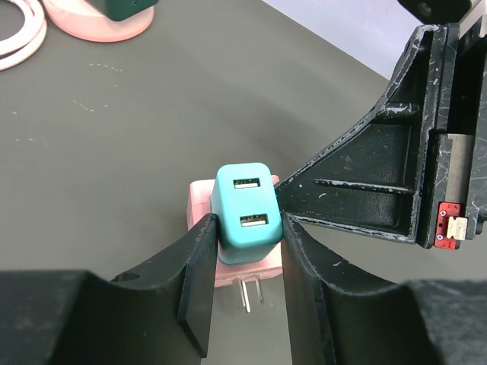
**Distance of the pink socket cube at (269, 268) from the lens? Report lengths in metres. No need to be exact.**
0.17 m.

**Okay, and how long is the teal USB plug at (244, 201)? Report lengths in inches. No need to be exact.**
2 in.

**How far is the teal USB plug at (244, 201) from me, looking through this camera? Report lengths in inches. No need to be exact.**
5 in.

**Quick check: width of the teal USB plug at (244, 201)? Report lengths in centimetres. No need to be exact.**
3 cm.

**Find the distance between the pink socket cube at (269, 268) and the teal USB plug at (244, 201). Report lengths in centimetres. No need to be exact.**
5 cm.

